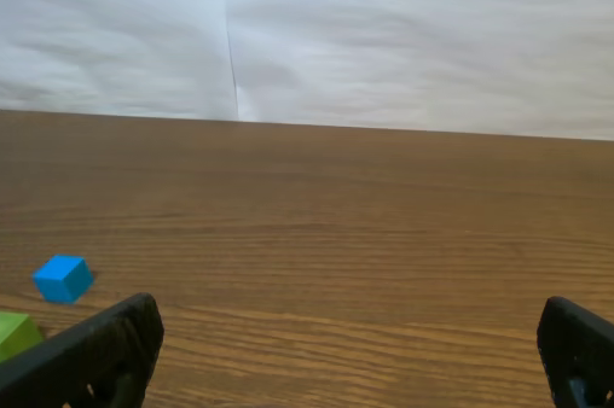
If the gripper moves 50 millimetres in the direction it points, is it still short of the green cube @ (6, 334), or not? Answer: yes
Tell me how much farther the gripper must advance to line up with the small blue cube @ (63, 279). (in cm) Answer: It's 16.2 centimetres.
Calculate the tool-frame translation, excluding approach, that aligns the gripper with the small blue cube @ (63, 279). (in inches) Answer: Shift 8.9 inches to the left and 5.2 inches down.
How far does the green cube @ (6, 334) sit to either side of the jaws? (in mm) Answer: I'd say 229 millimetres to the left.
